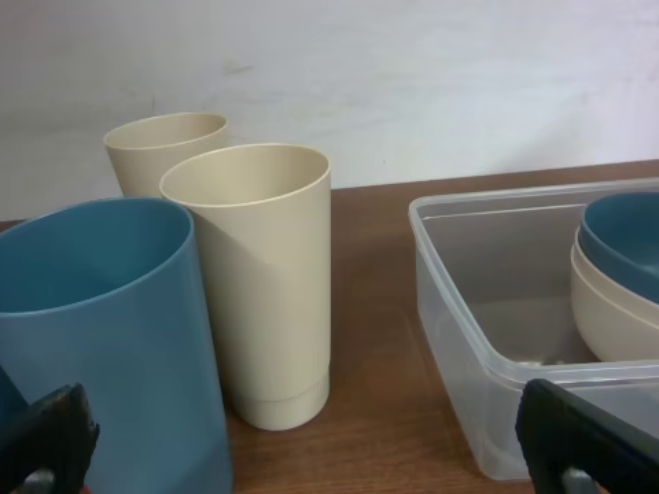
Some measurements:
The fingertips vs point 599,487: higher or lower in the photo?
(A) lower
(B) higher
B

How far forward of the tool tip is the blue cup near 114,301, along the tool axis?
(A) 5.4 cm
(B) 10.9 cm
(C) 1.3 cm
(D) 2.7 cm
A

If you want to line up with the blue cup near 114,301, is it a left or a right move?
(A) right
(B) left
B

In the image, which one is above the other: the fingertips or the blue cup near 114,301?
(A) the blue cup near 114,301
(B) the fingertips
A

